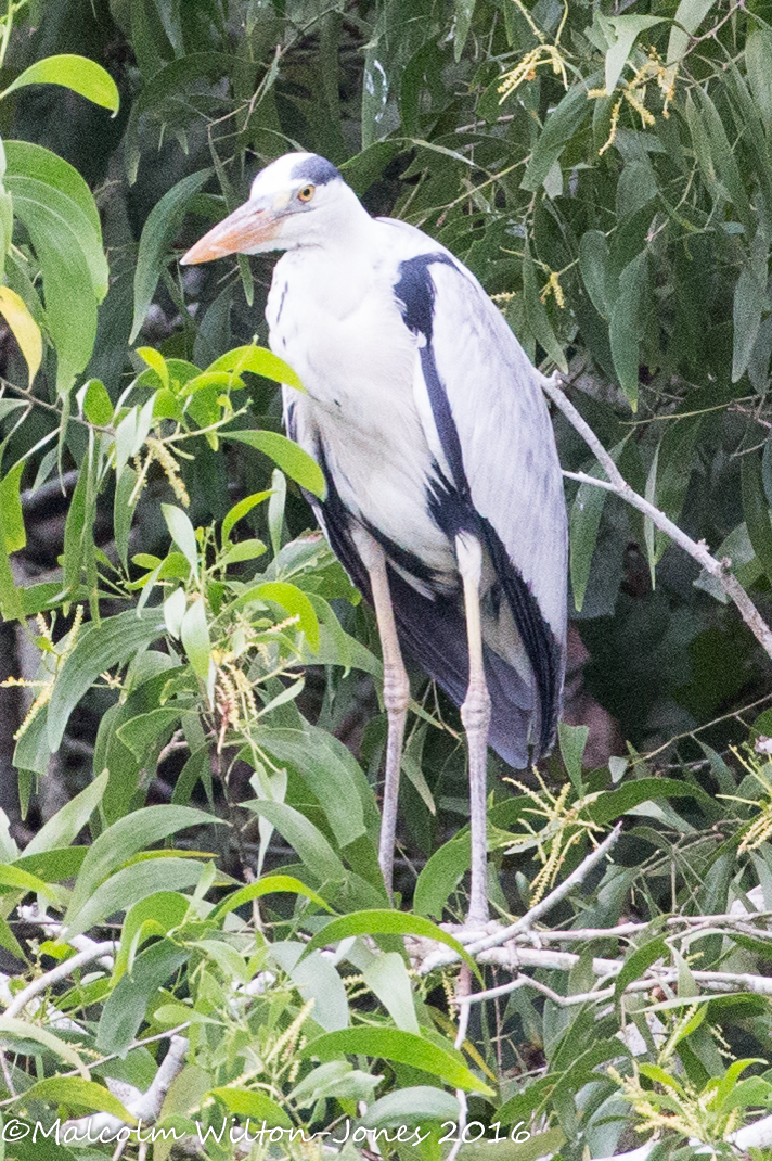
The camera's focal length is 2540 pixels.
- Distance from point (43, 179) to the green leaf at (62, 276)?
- 6.4 centimetres or so.
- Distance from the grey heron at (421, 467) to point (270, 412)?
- 22.4 centimetres or so.
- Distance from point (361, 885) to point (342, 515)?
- 59.8 centimetres or so.
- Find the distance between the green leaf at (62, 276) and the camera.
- I'd estimate 167.9 centimetres.
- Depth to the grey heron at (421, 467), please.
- The grey heron at (421, 467) sits about 225.4 centimetres away.
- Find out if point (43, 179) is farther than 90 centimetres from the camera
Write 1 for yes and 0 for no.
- 1
